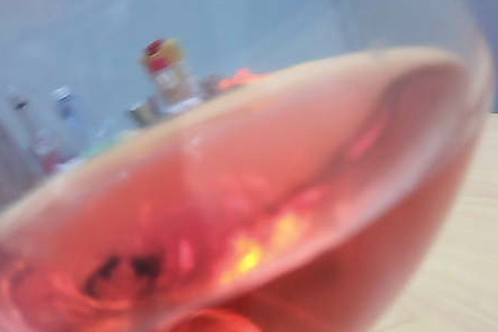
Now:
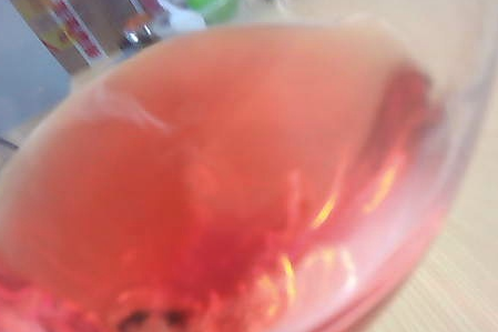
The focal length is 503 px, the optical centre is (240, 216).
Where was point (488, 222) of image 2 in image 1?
out of view
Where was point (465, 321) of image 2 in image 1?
out of view
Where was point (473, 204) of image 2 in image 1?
out of view
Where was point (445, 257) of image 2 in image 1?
out of view
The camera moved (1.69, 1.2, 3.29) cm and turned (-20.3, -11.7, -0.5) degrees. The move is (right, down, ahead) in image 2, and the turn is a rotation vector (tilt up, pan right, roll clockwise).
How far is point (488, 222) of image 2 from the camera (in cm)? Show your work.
In image 1: out of view, so can't triangulate
Estimated depth: about 31.2 cm
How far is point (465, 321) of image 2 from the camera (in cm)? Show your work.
In image 1: out of view, so can't triangulate
Estimated depth: about 27.3 cm
